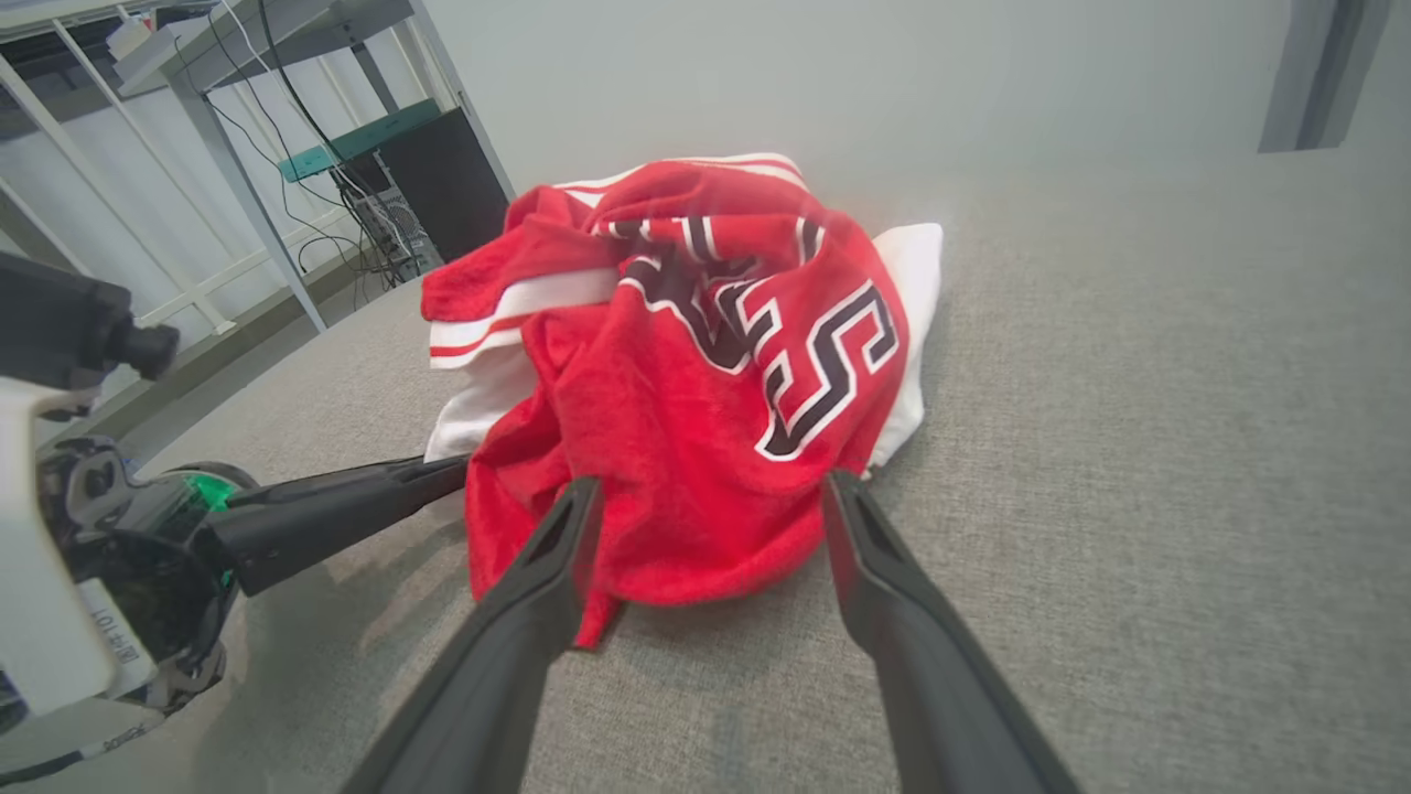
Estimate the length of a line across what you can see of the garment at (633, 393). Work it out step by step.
Physical size ≈ 18.0 cm
Opposite edges: (458, 453), (939, 290)
Size in pixels = sqrt((939 - 458)^2 + (453 - 290)^2) = 508 px
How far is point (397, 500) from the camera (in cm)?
18.5
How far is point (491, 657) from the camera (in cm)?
6.6
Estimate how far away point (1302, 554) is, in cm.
12.1
